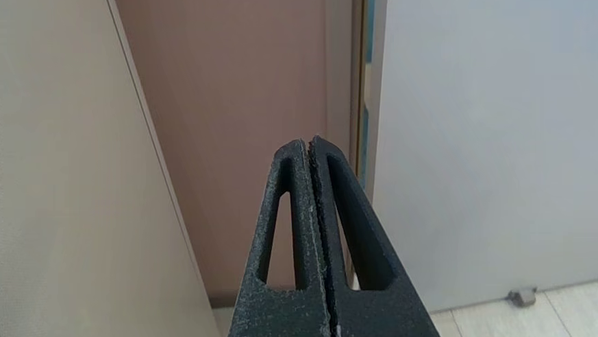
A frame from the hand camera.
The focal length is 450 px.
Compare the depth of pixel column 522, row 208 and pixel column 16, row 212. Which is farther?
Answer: pixel column 522, row 208
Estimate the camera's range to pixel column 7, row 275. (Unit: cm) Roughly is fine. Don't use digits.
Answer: twenty-three centimetres
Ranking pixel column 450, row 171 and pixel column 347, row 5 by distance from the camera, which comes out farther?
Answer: pixel column 450, row 171
